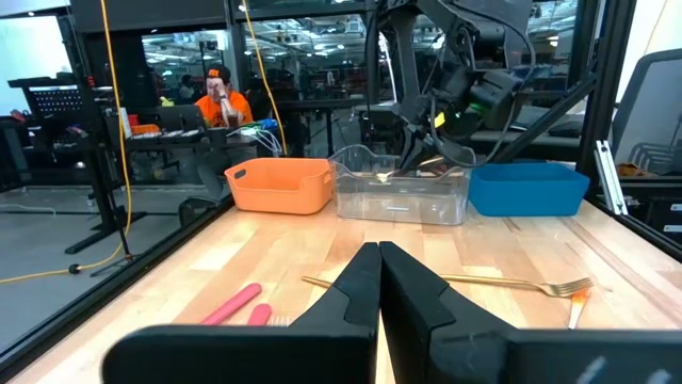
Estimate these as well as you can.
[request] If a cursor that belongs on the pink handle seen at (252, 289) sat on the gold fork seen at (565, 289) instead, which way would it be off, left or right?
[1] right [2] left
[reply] [1]
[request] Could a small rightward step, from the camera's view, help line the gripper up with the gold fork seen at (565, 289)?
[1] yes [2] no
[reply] [1]
